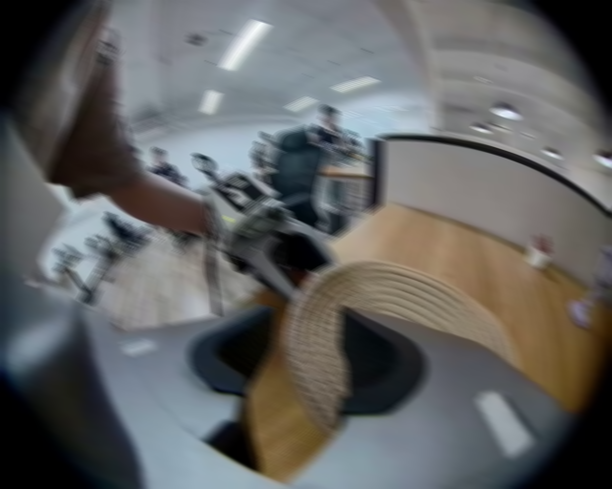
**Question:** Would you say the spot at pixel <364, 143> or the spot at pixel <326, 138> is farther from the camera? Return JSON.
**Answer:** {"result": "spot at pixel <364, 143>"}

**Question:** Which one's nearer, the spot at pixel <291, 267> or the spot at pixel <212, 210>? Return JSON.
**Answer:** {"result": "spot at pixel <212, 210>"}

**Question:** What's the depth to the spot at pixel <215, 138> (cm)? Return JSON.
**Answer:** {"result_cm": 402.8}

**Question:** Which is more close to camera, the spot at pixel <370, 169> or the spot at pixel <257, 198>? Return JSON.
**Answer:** {"result": "spot at pixel <257, 198>"}

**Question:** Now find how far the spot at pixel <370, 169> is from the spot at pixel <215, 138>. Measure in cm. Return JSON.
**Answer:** {"result_cm": 584.4}

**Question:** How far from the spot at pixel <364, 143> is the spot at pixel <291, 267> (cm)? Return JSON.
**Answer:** {"result_cm": 549.2}

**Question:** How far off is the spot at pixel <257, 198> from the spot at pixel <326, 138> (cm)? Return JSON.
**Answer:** {"result_cm": 210.4}

